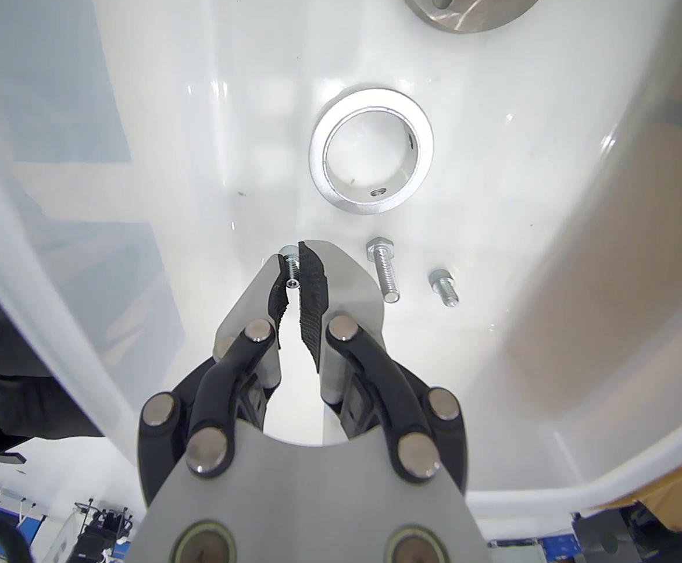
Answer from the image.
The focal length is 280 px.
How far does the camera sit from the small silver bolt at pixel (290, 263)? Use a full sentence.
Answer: From the viewpoint of this photo, the small silver bolt at pixel (290, 263) is 0.123 metres away.
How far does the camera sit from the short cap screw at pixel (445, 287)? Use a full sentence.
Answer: From the viewpoint of this photo, the short cap screw at pixel (445, 287) is 0.156 metres away.
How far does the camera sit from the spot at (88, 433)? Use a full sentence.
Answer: From the viewpoint of this photo, the spot at (88, 433) is 0.627 metres away.
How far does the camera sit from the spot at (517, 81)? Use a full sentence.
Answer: From the viewpoint of this photo, the spot at (517, 81) is 0.104 metres away.
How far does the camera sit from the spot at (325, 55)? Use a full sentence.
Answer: From the viewpoint of this photo, the spot at (325, 55) is 0.097 metres away.
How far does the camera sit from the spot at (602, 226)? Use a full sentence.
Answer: From the viewpoint of this photo, the spot at (602, 226) is 0.130 metres away.
